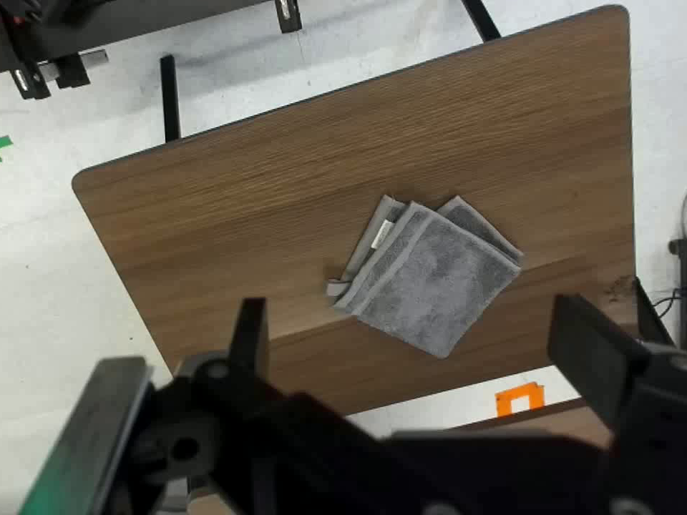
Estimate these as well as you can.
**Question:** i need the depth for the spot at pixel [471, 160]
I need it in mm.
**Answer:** 623mm.

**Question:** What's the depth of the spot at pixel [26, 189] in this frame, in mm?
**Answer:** 1270mm.

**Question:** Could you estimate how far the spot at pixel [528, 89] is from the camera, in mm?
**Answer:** 590mm.

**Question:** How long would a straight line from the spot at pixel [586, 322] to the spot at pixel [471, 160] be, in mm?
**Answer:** 505mm.

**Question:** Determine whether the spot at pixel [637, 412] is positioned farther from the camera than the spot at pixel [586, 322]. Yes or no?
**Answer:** No.

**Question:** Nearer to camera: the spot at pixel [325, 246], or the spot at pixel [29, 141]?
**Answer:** The spot at pixel [325, 246].

